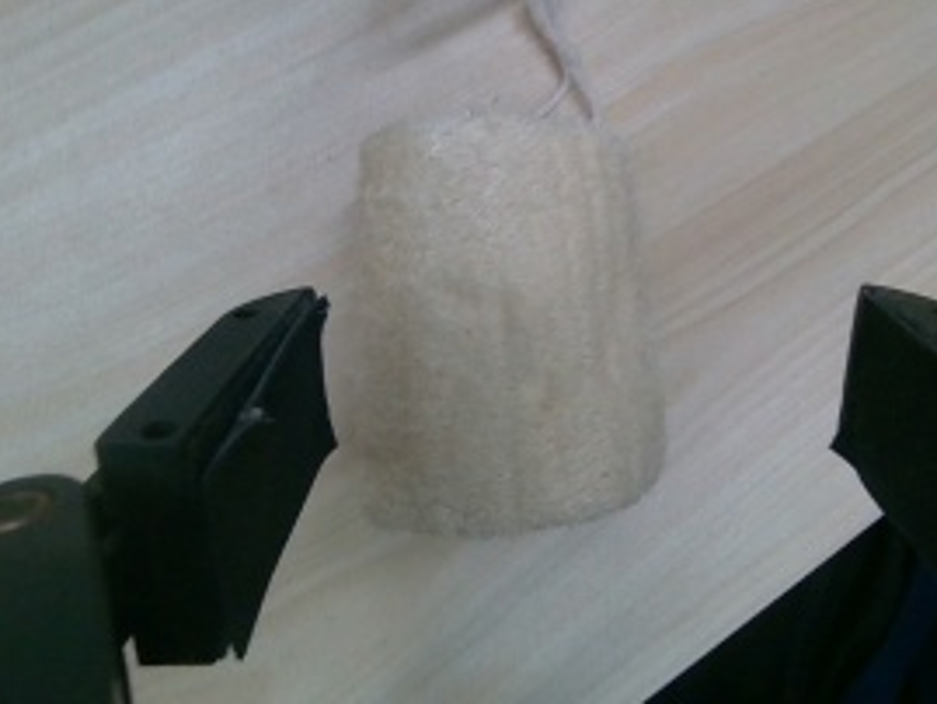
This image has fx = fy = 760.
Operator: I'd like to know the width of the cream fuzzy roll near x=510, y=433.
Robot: I'd estimate 5.5 cm.
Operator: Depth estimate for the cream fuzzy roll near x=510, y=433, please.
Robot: 13.5 cm or so.
